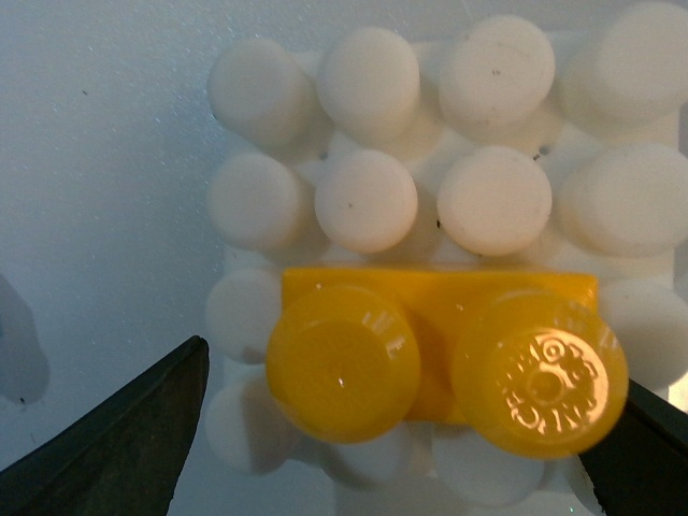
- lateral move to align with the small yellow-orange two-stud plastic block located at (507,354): Right: 1.6 cm
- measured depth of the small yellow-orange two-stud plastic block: 6.5 cm
